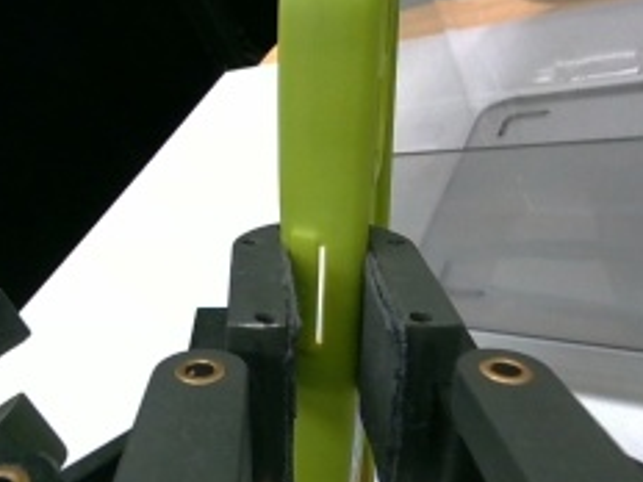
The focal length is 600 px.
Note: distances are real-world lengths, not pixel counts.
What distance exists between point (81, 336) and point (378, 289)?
33.4 cm

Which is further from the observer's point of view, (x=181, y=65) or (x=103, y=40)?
(x=181, y=65)

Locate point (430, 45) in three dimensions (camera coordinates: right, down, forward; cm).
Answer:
(5.4, -9.8, 30.7)

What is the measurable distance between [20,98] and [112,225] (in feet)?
2.984

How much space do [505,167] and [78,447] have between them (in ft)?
0.869

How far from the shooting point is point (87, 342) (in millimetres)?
368

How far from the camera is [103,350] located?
0.355m

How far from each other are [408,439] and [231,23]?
5.058ft

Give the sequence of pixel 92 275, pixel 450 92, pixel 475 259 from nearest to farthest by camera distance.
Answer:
pixel 475 259 < pixel 450 92 < pixel 92 275

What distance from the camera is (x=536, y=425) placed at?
63 mm

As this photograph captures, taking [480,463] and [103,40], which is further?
[103,40]

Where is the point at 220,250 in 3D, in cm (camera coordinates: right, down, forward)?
(-6.4, 0.6, 37.6)

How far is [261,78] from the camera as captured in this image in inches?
21.21

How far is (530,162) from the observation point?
1.031 feet

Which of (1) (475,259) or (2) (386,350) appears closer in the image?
(2) (386,350)

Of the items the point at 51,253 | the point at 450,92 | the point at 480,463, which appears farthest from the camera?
the point at 51,253

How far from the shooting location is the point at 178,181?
0.469 m

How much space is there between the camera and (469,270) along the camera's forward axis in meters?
0.281

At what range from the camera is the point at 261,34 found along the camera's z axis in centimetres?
152.6

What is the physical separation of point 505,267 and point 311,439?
0.194 meters

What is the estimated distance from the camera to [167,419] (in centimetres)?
6.1

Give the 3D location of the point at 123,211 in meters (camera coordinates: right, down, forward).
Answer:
(-0.160, -0.024, 0.474)

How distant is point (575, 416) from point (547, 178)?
25.5 cm
